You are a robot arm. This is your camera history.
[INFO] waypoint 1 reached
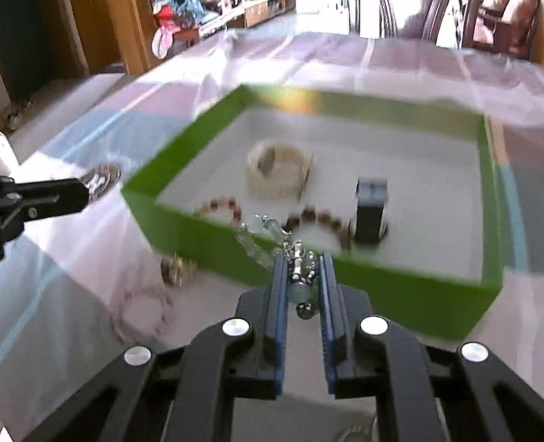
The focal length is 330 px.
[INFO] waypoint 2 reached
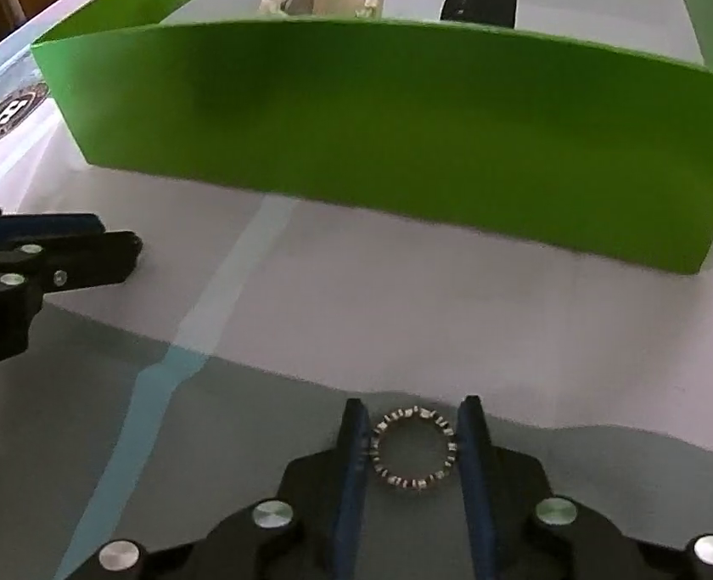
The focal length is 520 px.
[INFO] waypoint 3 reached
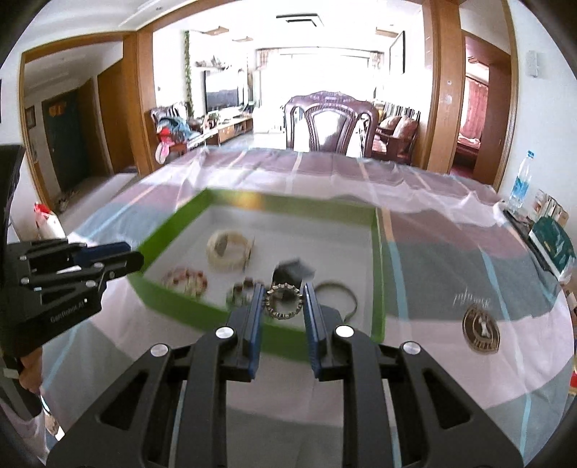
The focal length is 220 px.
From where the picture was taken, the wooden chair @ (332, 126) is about 0.94 m away.
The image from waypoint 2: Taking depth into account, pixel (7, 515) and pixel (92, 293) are 0.09 m apart.
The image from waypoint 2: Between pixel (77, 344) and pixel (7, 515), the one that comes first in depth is pixel (7, 515).
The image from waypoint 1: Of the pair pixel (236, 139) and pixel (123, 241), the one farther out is pixel (236, 139).
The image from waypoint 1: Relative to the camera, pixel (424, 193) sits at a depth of 0.29 m.
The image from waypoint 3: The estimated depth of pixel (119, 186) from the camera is 2.57 m.
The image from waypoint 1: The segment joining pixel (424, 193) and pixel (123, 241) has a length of 0.30 m.
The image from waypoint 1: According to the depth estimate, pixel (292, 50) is 0.65 m from the camera.
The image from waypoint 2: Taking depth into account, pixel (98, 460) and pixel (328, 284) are 0.09 m apart.
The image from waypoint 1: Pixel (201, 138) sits 0.33 m from the camera.
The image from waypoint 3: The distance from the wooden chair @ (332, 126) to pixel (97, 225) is 1.00 m.
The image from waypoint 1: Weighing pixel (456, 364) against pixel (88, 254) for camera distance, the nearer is pixel (456, 364).
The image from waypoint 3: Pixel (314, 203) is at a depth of 0.32 m.
